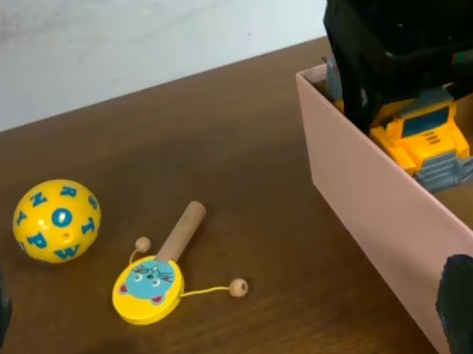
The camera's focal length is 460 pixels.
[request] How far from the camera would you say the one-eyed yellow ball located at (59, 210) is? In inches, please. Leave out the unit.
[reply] 13.0
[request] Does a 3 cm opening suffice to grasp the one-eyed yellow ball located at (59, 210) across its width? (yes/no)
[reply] no
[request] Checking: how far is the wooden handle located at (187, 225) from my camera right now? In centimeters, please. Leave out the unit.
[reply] 35.0
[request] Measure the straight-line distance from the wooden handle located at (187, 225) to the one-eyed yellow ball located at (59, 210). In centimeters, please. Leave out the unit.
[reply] 9.5
